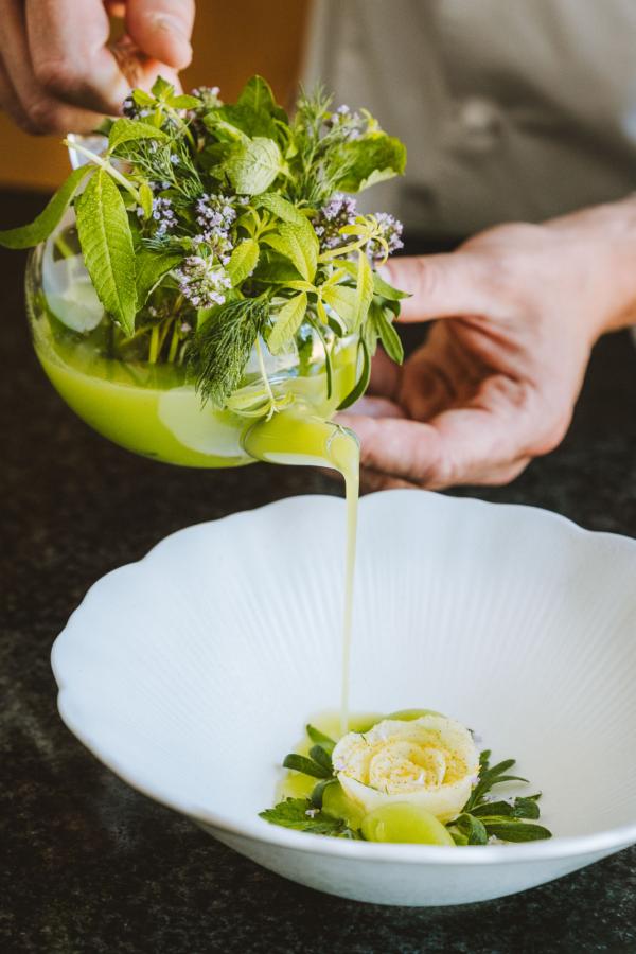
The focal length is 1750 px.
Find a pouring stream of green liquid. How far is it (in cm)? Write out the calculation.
Location: (329, 454)
Opposite edges: (300, 419), (348, 730)
Size in pixels = √((348 - 300)² + (730 - 419)²) = 315 px
True size ≈ 10.2 cm
Distance from the camera = focal length × true size / size in pixels = 1750 × 10.2 / 315 = 56.7 cm
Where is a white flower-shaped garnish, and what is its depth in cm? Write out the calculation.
Location: (409, 764)
Opposite edges: (334, 764), (478, 765)
Size in pixels = √((478 - 334)² + (765 - 764)²) = 144 px
True size ≈ 4.5 cm
Distance from the camera = focal length × true size / size in pixels = 1750 × 4.5 / 144 = 54.7 cm
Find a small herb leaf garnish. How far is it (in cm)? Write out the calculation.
Location: (107, 247)
Opposite edges: (99, 169), (128, 334)
Size in pixels = √((128 - 99)² + (334 - 169)²) = 168 px
True size ≈ 5.0 cm
Distance from the camera = focal length × true size / size in pixels = 1750 × 5.0 / 168 = 52.1 cm
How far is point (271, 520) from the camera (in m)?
0.624
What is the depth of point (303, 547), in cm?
62.4
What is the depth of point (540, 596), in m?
0.609
